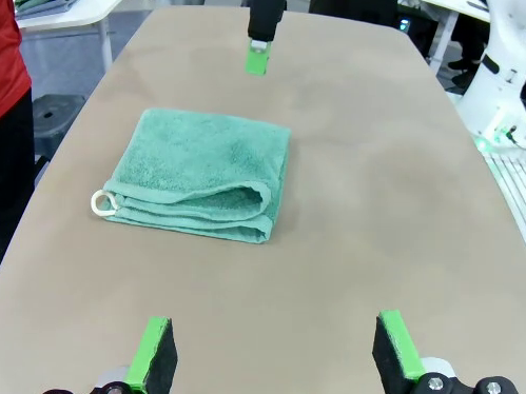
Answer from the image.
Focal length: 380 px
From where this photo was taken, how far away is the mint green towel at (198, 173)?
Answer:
The distance from the camera to the mint green towel at (198, 173) is 40.6 cm.
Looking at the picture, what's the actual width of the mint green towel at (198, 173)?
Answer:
The real width of the mint green towel at (198, 173) is roughly 18.1 cm.
